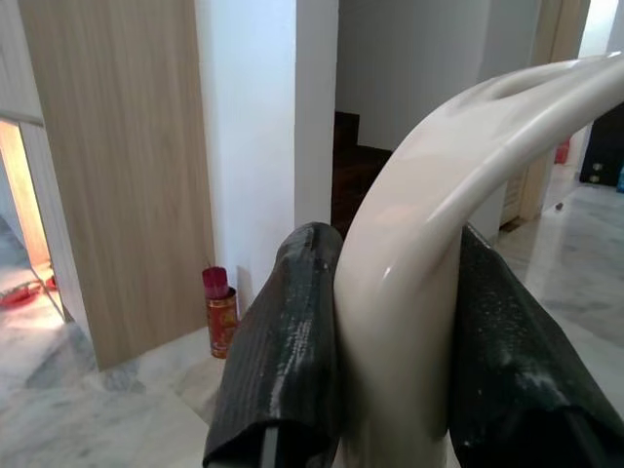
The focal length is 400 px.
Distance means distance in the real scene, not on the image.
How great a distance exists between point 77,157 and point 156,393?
67.7 cm

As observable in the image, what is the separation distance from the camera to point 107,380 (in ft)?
3.792

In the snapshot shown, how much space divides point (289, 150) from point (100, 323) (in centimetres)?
75.2

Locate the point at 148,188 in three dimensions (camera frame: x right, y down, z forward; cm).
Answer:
(-48.1, -11.7, 115.3)

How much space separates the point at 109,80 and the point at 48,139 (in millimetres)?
211

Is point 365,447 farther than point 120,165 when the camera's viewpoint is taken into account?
No

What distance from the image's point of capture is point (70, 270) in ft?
3.777

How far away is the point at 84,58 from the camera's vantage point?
958mm

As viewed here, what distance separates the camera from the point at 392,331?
0.058 m

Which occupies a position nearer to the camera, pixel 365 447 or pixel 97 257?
pixel 365 447

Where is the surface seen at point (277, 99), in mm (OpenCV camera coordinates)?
(-89, -324, 994)

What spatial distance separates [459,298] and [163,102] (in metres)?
1.200

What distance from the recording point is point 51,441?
3.132 feet

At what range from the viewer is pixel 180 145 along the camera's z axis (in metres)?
1.188

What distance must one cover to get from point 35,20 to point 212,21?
0.408m

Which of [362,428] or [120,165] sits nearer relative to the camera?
[362,428]

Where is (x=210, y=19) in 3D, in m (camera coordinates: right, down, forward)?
(-0.283, -0.576, 1.080)

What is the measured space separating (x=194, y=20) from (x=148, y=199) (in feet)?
1.739

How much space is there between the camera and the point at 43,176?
3.682 feet

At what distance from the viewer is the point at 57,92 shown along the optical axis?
94.0cm

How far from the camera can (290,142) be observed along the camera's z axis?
1.001 m
